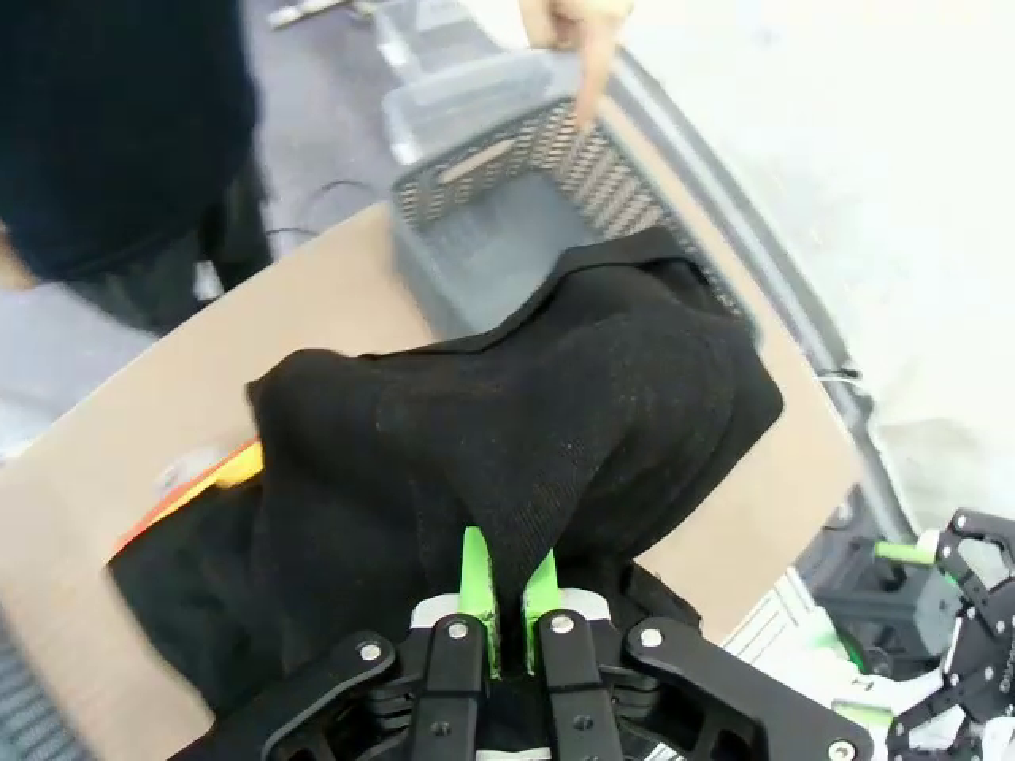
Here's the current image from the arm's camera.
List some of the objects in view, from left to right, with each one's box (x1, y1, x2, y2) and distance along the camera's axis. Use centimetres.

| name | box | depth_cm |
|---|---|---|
| clear plastic container | [374, 0, 501, 82] | 161.8 |
| clear plastic container | [382, 51, 577, 165] | 151.9 |
| gray plastic basket | [393, 98, 753, 338] | 57.4 |

